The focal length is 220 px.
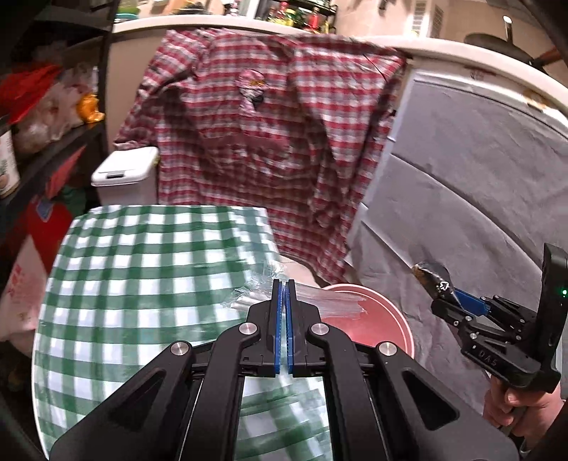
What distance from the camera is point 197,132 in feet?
2.14

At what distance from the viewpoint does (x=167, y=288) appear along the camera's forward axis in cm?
30.3

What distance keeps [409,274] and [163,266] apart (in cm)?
49.1

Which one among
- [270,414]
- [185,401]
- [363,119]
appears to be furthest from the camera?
[363,119]

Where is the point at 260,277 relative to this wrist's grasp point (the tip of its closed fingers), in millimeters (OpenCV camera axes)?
(-41, 44, 234)

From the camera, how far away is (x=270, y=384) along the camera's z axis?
230 millimetres

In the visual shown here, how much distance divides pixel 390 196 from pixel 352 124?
0.20 metres

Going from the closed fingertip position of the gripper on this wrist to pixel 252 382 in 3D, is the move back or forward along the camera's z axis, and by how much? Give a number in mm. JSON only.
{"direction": "forward", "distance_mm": 96}

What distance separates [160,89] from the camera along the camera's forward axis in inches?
19.50

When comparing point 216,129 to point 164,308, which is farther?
point 216,129

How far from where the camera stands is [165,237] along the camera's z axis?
0.39m

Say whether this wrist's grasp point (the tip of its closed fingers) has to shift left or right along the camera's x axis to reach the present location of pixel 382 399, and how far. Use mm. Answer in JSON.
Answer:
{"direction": "right", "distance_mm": 31}

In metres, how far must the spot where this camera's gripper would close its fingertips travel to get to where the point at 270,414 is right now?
0.20

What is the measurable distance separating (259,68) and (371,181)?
0.46 metres

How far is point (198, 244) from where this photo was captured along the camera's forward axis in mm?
392

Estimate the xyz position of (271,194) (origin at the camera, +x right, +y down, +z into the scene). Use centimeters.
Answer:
(-4.4, -12.5, 74.6)

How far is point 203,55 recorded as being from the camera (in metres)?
0.49

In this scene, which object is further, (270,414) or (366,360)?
(270,414)

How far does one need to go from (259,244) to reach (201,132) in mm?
468

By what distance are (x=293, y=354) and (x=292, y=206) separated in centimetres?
69.7

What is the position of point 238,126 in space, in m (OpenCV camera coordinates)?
(-0.146, -0.331, 0.629)

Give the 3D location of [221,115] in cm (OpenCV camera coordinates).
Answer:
(-20.3, -37.4, 61.4)

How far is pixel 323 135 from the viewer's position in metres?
0.53

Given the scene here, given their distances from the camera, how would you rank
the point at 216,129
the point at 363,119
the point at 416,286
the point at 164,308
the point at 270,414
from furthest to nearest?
the point at 216,129 > the point at 363,119 > the point at 416,286 > the point at 164,308 > the point at 270,414

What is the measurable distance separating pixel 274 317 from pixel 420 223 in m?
0.42

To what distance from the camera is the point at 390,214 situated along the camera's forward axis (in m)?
0.47

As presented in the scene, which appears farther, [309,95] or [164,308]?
[309,95]
